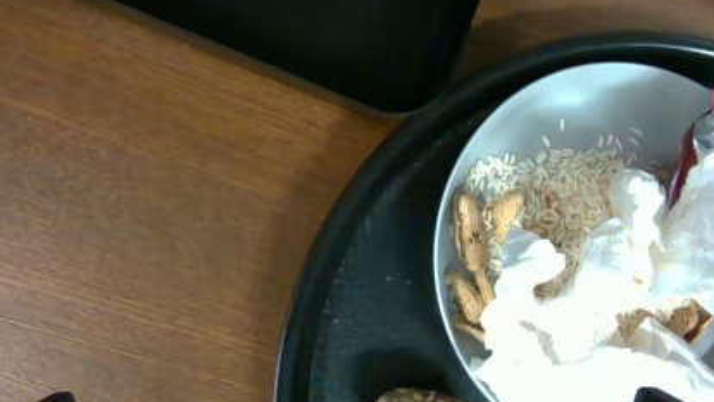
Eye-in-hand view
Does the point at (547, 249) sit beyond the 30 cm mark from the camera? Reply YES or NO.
NO
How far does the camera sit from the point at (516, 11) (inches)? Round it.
~11 in
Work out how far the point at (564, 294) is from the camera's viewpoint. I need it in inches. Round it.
~9 in
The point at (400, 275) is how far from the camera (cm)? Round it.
~27 cm
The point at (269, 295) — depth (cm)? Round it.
~26 cm
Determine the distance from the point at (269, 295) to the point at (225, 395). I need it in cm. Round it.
~5 cm
